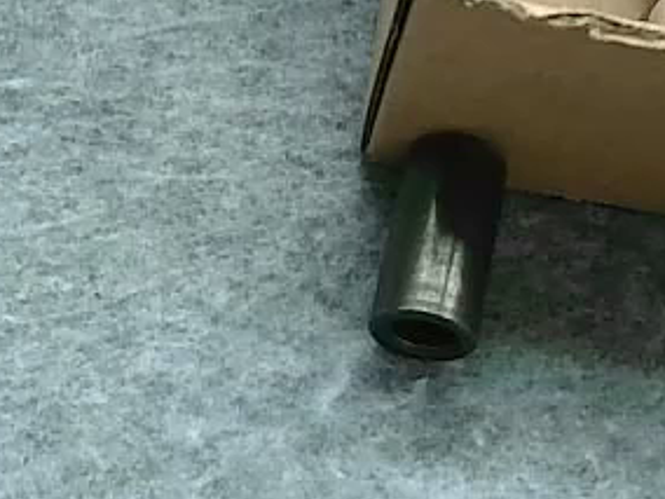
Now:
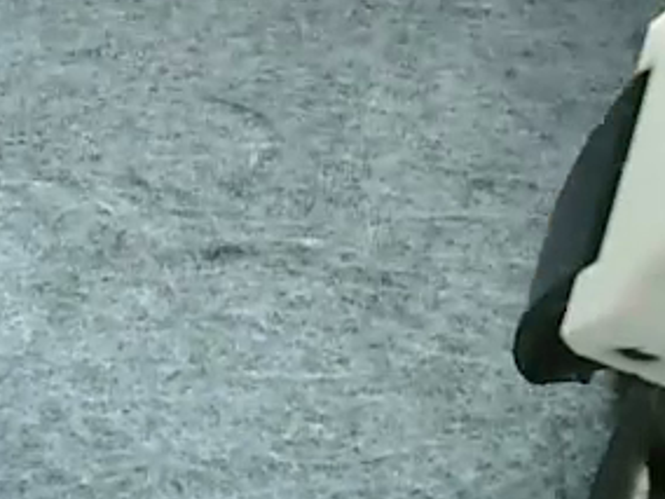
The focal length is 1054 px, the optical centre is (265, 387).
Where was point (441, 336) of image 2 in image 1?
[174, 158]
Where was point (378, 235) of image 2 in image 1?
[91, 63]
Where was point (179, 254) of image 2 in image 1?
out of view
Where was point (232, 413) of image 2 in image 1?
out of view
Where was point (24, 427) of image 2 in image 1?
out of view
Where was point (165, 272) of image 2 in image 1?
out of view
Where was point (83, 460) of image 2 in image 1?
out of view
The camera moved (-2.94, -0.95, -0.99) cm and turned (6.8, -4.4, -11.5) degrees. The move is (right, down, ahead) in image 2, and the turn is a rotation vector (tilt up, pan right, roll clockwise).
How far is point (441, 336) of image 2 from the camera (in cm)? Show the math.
Same point in image 1: (174, 158)
Lens distortion: small
Corrected for the turn = (174, 158) rotated by (-6.8, 4.4, 11.5) degrees = (290, 281)
Parallax in x = 290 − 441 = -151 px
Pixels from centre = 290 − 265 = 25 px
Depth = (focal length × move right − pixels from centre × move ahead) / parallax = (1054 × (-2.94) − 25 × (-0.99)) / (-151) = (-3098.76 − (-24.75)) / (-151) = -3074.01 / (-151) = 20.4 cm
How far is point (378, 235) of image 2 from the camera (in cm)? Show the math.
Same point in image 1: (91, 63)
Lens distortion: small
Corrected for the turn = (91, 63) rotated by (-6.8, 4.4, 11.5) degrees = (230, 178)
Parallax in x = 230 − 378 = -148 px
Pixels from centre = 230 − 265 = -35 px
Depth = (focal length × move right − pixels from centre × move ahead) / parallax = (1054 × (-2.94) − (-35) × (-0.99)) / (-148) = (-3098.76 − 34.65) / (-148) = -3133.41 / (-148) = 21.2 cm
